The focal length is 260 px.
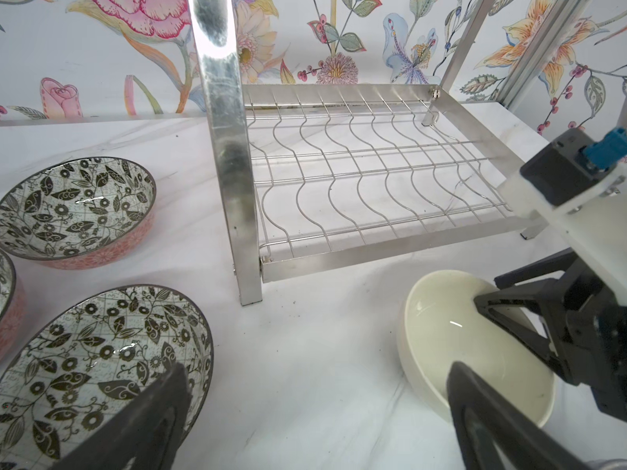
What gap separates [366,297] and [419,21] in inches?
20.12

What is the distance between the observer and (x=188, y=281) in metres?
0.27

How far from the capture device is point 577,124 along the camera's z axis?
54.8 cm

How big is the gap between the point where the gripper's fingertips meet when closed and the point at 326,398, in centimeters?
15.1

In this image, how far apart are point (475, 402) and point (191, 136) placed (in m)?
0.44

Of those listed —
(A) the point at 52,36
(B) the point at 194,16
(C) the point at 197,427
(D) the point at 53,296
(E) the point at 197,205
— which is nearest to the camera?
(B) the point at 194,16

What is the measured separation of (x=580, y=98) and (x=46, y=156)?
37.06 inches

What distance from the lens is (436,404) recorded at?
7.21 inches

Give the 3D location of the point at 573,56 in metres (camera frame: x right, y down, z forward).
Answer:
(0.550, -0.352, 0.535)

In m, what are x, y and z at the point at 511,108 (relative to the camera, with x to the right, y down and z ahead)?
(0.509, -0.305, 0.660)

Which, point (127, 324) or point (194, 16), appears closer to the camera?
point (194, 16)

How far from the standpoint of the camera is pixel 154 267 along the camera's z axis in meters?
0.27

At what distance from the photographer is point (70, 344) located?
0.621ft

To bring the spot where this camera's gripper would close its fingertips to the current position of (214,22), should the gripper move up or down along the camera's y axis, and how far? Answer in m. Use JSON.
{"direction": "up", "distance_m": 0.144}

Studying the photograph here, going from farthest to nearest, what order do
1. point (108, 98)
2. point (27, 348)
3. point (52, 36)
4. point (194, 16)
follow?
1. point (108, 98)
2. point (52, 36)
3. point (27, 348)
4. point (194, 16)

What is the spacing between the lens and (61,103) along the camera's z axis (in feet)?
1.33

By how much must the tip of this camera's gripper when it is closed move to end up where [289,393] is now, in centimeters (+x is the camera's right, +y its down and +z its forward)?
(-2.1, 7.4, 12.7)

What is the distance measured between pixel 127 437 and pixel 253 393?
16.9 centimetres

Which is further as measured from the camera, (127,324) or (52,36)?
(52,36)

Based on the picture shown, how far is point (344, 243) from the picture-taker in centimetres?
31.8

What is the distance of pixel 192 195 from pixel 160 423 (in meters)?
0.29

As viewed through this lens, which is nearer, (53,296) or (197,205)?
(53,296)

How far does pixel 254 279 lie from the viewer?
229 millimetres

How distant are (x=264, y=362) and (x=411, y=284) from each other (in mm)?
173

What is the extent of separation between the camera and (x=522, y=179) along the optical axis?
162 millimetres

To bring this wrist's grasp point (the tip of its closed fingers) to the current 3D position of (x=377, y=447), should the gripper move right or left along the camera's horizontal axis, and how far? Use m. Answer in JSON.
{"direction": "right", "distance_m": 0.049}

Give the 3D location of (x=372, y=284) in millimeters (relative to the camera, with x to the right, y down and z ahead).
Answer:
(65, 50, 291)
